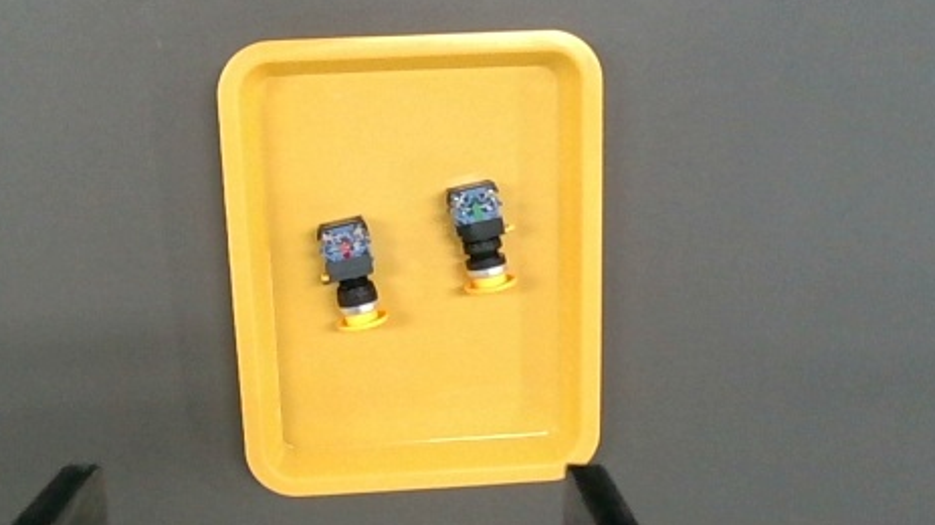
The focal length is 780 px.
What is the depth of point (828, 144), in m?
0.58
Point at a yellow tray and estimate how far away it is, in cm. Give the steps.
Pixel: (471, 390)
Opposite edges: (407, 38), (425, 488)
Size in pixels = sqrt((425 - 407)**2 + (488 - 38)**2) = 450 px
Real size ~ 33.0 cm
Depth = focal length * real size / size in pixels = 780 * 33.0 / 450 = 57.2 cm
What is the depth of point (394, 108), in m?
0.56
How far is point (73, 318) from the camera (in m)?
0.58
